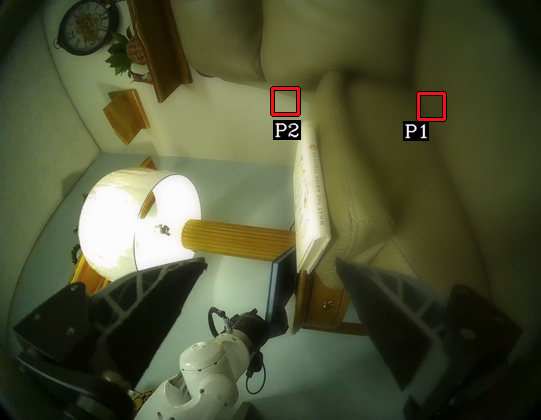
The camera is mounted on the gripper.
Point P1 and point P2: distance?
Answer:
Approximately 963 mm
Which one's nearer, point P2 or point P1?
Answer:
Point P1
